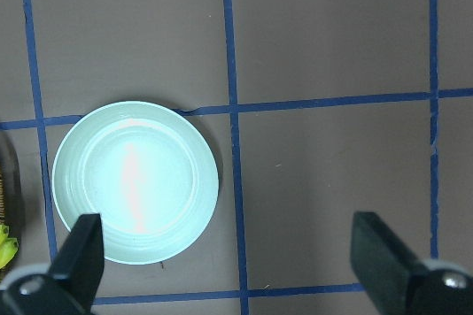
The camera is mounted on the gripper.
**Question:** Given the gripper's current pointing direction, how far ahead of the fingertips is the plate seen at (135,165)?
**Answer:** Looks like 335mm.

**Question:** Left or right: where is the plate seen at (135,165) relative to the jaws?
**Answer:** left

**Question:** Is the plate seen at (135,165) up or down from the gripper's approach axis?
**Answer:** Go down.

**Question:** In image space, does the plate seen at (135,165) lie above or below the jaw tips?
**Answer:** The plate seen at (135,165) appears above the jaw tips in the photo.

